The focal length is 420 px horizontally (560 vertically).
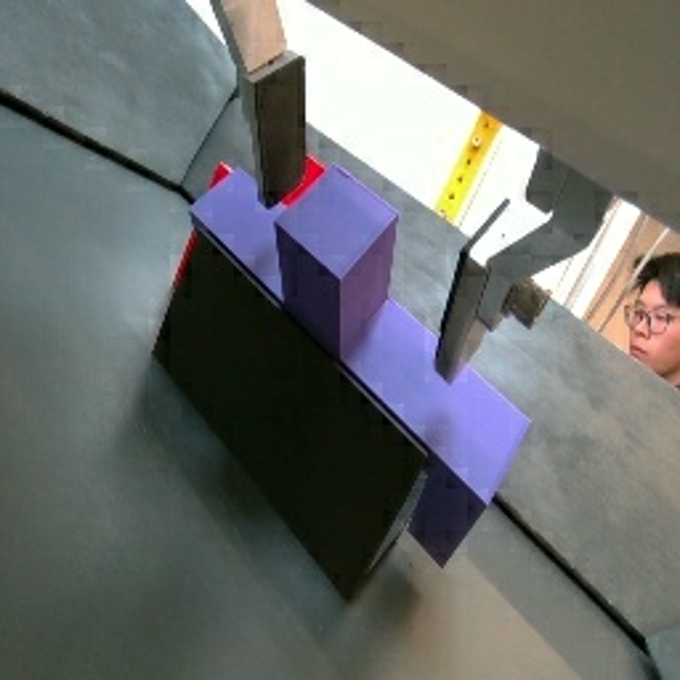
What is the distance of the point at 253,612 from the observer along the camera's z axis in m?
0.118

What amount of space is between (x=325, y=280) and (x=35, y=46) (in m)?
0.383

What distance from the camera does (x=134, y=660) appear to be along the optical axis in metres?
0.090

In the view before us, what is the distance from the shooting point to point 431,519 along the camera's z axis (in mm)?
168

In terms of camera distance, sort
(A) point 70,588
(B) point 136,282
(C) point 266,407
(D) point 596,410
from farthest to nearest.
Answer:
(D) point 596,410 → (B) point 136,282 → (C) point 266,407 → (A) point 70,588

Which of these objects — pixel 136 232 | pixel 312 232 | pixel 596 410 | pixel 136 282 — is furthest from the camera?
pixel 596 410

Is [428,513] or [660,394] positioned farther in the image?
[660,394]

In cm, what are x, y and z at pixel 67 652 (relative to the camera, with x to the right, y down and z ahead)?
(-5.3, 4.7, 8.3)

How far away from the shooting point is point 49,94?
0.364 m

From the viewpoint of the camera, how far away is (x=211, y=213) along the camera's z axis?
0.190 meters

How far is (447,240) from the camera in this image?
0.466 m

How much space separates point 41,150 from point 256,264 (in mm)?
248

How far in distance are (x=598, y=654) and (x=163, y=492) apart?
0.852 ft

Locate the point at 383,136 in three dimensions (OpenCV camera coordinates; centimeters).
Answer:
(9.8, -29.4, 78.7)

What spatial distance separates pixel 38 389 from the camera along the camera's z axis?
13.2 centimetres

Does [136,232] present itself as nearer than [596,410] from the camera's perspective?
Yes

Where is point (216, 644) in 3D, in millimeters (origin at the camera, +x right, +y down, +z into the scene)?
(-29, 57, 104)

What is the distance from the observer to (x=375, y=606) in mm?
153

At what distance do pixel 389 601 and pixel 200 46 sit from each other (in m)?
0.577

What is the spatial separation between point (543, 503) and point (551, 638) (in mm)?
130

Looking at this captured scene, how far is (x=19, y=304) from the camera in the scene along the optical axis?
15.8 centimetres

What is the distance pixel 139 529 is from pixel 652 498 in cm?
39.3

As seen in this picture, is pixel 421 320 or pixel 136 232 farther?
pixel 421 320
